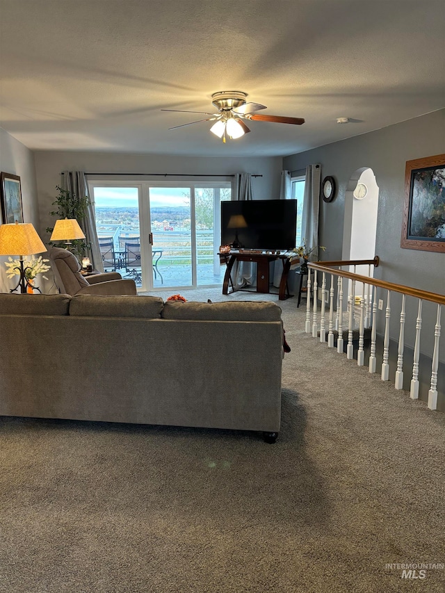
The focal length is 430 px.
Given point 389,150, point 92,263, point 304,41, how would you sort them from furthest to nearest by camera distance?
point 92,263
point 389,150
point 304,41

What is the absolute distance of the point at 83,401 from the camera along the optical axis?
2.82 metres

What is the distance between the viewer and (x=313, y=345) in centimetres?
479

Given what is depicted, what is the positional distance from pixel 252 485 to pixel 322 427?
0.80 m

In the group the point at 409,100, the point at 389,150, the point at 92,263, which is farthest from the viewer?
the point at 92,263

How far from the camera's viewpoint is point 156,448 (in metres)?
2.70

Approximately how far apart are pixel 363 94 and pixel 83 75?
7.27 feet

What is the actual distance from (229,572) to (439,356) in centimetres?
350

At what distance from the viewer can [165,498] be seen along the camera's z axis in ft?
7.32

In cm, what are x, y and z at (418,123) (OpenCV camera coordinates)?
(207, -182, 455)

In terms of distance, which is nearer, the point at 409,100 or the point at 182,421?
the point at 182,421

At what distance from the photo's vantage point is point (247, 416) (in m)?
2.69

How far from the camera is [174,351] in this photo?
2.67 m

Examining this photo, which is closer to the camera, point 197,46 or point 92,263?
point 197,46

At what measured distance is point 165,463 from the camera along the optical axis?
2533 mm

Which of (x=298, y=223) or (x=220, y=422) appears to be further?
(x=298, y=223)

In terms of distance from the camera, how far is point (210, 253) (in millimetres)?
8172

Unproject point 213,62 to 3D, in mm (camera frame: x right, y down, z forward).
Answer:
(-56, -1501, 2771)

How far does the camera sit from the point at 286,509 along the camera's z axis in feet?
7.03

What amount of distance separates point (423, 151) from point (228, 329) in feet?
10.9

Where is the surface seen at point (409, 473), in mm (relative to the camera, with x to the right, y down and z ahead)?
(1047, 991, 2410)

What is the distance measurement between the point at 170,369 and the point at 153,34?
6.28 ft

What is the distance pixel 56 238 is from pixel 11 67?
3282 millimetres
